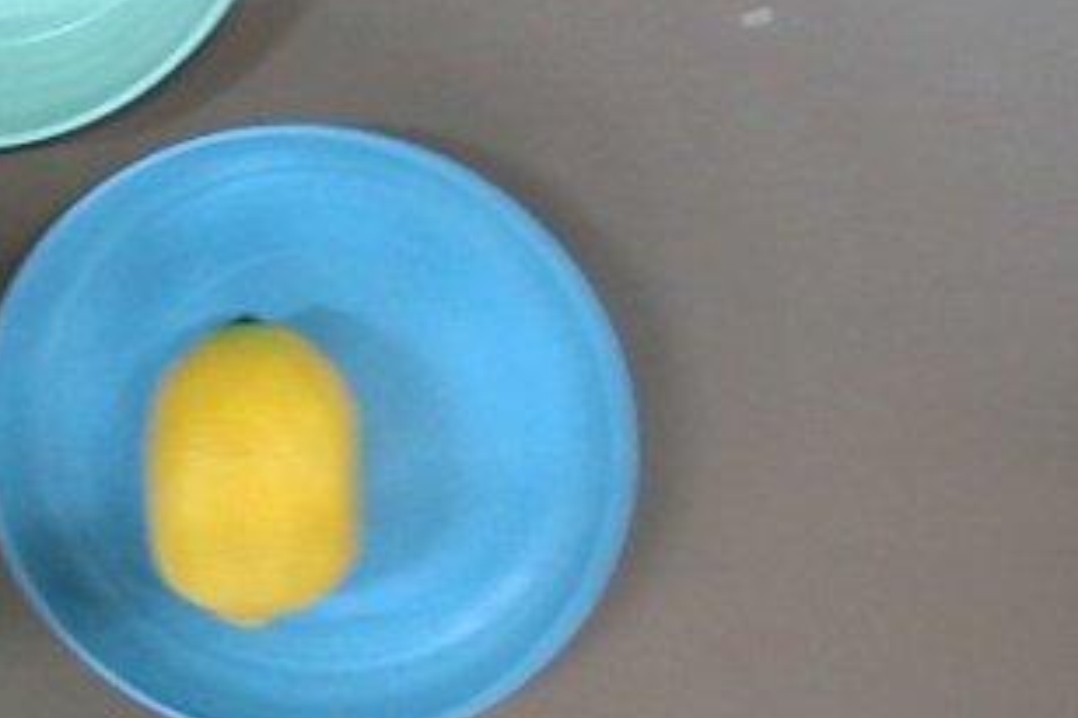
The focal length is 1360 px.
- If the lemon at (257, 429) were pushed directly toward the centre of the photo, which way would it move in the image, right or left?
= right
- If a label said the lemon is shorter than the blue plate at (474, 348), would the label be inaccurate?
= no
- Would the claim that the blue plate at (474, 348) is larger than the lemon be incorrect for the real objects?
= no
